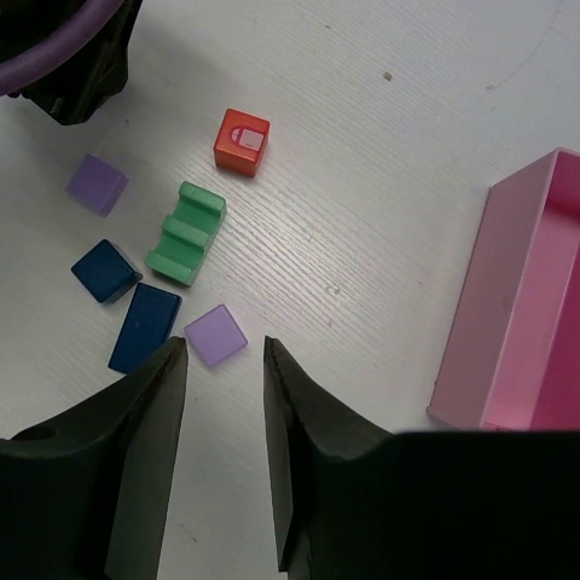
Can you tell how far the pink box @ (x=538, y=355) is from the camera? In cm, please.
Looks like 32 cm.
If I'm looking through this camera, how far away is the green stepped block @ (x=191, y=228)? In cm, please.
30 cm or so.
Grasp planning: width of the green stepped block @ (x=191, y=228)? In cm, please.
3 cm, roughly.
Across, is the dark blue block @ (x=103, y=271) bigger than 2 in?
no
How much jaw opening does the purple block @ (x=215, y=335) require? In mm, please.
About 30 mm, judging by the image.
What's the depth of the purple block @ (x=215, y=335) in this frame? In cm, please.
29 cm.
